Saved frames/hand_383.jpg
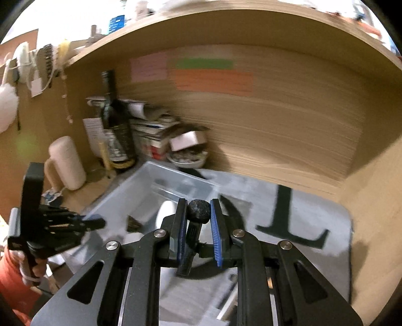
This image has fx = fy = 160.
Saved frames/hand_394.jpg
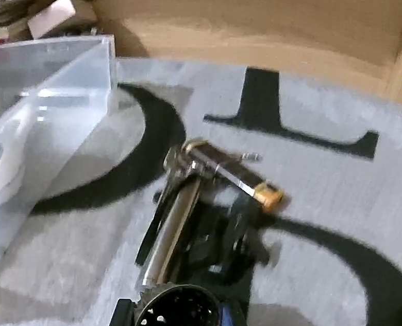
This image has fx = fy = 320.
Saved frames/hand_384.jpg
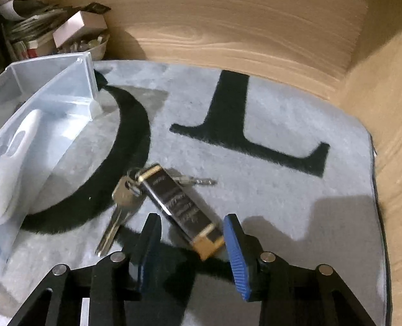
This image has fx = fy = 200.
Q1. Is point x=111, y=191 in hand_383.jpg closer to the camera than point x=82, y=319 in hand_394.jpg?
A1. no

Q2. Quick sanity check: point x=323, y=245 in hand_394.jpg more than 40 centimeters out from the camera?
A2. no

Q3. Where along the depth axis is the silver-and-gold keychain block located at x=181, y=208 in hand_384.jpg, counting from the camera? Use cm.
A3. 13.2

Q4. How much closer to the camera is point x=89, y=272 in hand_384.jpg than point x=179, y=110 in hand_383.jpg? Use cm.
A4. 36.7

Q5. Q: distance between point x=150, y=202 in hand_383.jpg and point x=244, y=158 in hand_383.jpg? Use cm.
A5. 27.6

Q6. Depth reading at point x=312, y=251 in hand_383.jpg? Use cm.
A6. 20.5

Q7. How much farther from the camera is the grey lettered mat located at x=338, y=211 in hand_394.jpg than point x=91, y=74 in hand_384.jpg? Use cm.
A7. 4.6

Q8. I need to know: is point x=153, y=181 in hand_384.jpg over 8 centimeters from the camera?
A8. yes

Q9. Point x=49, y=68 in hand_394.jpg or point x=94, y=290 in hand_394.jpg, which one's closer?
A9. point x=94, y=290 in hand_394.jpg

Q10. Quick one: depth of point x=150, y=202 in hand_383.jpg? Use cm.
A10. 32.4

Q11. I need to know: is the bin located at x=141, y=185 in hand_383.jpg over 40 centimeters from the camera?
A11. no

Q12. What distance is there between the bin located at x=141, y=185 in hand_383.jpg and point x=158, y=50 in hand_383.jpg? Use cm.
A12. 36.9

